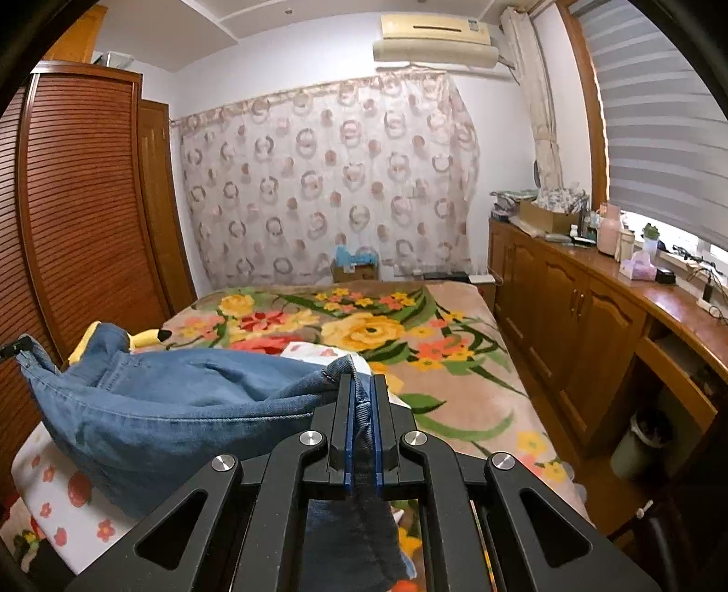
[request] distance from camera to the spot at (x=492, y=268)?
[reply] Looks like 73.3 inches.
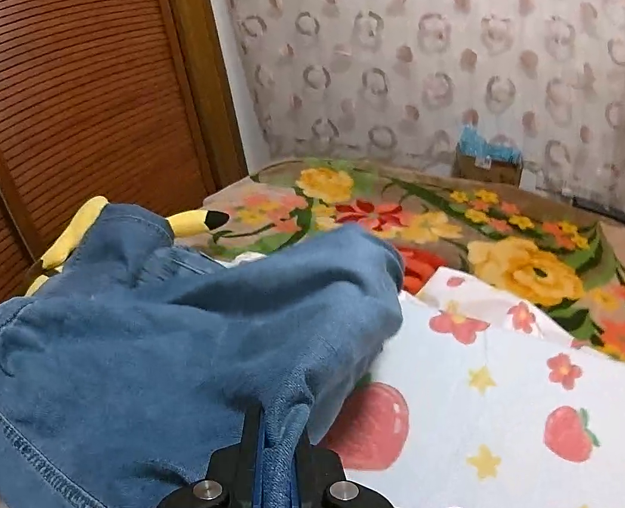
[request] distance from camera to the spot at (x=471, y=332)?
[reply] Looks like 12.1 inches.
